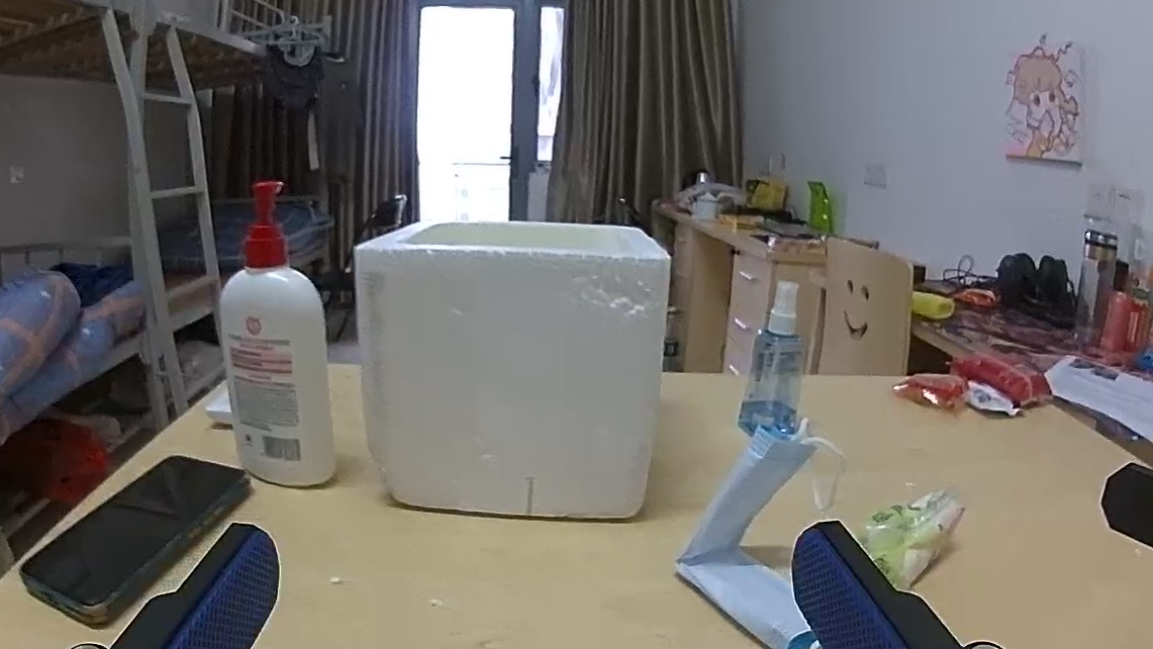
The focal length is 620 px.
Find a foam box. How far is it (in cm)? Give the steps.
Pixel: (514, 365)
Edge pixels: (358, 364), (660, 373)
Size in the image = sqrt((660 - 358)**2 + (373 - 364)**2) = 302 px
Actual size ~ 16.7 cm
Depth = focal length * actual size / size in the image = 620 * 16.7 / 302 = 34.3 cm
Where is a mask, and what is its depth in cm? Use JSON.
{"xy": [738, 588], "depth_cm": 28.2}
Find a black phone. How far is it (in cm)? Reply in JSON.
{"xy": [135, 542], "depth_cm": 28.3}
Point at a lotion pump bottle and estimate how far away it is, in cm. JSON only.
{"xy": [277, 365], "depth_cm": 35.5}
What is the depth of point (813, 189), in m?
2.349
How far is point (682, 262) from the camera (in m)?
2.773
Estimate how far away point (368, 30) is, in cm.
329.3
